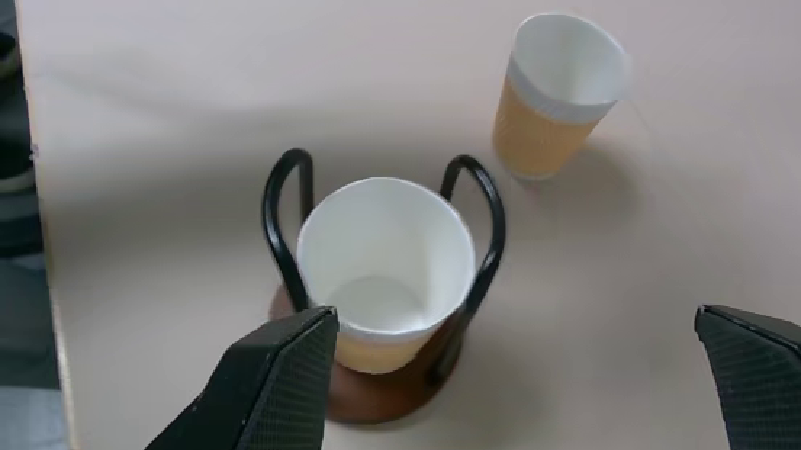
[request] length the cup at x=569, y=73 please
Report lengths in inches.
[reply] 3.9 inches
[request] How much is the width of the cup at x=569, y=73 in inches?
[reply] 2.4 inches
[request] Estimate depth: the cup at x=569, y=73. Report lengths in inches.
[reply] 13.9 inches
